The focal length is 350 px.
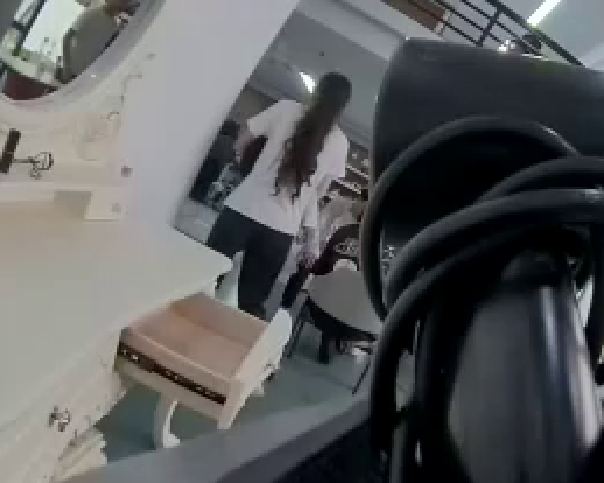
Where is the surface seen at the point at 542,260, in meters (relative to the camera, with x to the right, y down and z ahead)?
(0.064, 0.006, 0.081)

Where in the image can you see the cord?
(416, 306)

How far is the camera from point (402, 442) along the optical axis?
91mm

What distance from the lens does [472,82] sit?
103 millimetres

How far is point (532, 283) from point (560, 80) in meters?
0.07

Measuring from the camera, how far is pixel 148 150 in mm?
1202

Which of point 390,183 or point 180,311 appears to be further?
point 180,311

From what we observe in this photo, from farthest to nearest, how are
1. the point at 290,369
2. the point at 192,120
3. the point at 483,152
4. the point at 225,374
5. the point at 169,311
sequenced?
the point at 290,369, the point at 192,120, the point at 169,311, the point at 225,374, the point at 483,152

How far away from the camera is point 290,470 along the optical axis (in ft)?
0.24

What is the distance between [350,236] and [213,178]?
5412 mm

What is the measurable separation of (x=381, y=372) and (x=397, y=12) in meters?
3.83

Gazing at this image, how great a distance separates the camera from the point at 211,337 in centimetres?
97.5

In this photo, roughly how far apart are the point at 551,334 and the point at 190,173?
5.527 ft

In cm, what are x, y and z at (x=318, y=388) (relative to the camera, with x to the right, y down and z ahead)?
(5.7, 88.4, 214.7)

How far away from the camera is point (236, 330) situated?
3.260ft

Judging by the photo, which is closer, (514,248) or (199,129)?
(514,248)

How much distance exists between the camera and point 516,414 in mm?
69

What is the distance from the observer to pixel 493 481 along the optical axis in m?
0.07
